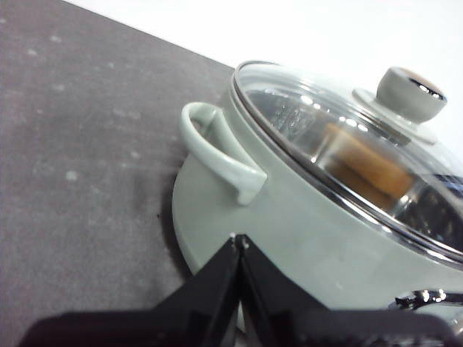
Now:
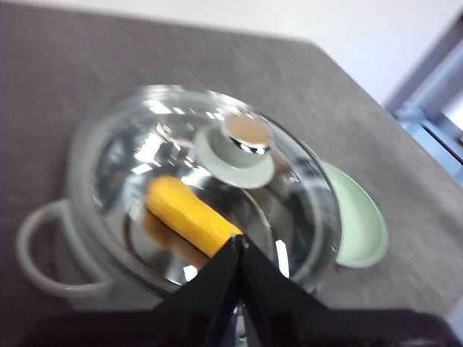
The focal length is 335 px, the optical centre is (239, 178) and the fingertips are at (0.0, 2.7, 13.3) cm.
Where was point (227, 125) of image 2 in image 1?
[400, 69]
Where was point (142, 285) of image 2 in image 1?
[313, 181]
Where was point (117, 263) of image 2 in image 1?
[284, 150]
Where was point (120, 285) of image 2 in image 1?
[276, 185]
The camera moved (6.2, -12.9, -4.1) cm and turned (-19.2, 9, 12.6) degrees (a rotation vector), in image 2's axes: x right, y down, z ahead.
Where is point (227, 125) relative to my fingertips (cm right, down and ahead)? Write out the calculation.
In image 1: (400, 69)
Lens distortion: small
Corrected for the turn = (400, 69) rotated by (19.2, -9, -12.6) degrees = (321, -98)
Shift in y = -98 - 125 = -223 px
Pixels from centre = -98 - 178 = -276 px
Depth = (focal length * move down - pixels from centre * move ahead) / shift = (335 * (-12.9) - (-276) * (-4.1)) / (-223) = (-4321.5 - 1131.6) / (-223) = -5453.1 / (-223) = 24.5 cm
Right of the camera = (x - centre x) * depth / focal length = (227 - 239) * 24.5 / 335 = -0.9 cm
Down from the camera = (y - centre y) * depth / focal length = (125 - 178) * 24.5 / 335 = -3.9 cm
From the fingertips = (right, down, depth) - fingertips = (-0.9, -3.9, 24.5) - (0.0, 2.7, 13.3) = (-0.9, -6.6, 11.2) cm
Between the fingers? no
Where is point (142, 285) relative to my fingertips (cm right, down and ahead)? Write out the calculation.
In image 1: (313, 181)
Lens distortion: small
Corrected for the turn = (313, 181) rotated by (19.2, -9, -12.6) degrees = (248, 55)
Shift in y = 55 - 285 = -230 px
Pixels from centre = 55 - 178 = -123 px
Depth = (focal length * move down - pixels from centre * move ahead) / shift = (335 * (-12.9) - (-123) * (-4.1)) / (-230) = (-4321.5 - 504.3) / (-230) = -4825.8 / (-230) = 21.0 cm
Right of the camera = (x - centre x) * depth / focal length = (142 - 239) * 21.0 / 335 = -6.1 cm
Down from the camera = (y - centre y) * depth / focal length = (285 - 178) * 21.0 / 335 = 6.7 cm
From the fingertips = (right, down, depth) - fingertips = (-6.1, 6.7, 21.0) - (0.0, 2.7, 13.3) = (-6.1, 4.0, 7.7) cm
Between the fingers? no
